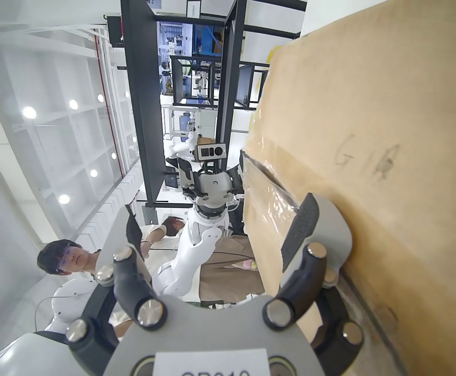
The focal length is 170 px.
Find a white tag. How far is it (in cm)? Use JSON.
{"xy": [239, 362], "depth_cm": 4.6}
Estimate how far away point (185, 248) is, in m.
0.468
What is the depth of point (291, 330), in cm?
5.3
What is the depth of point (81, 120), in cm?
371.4
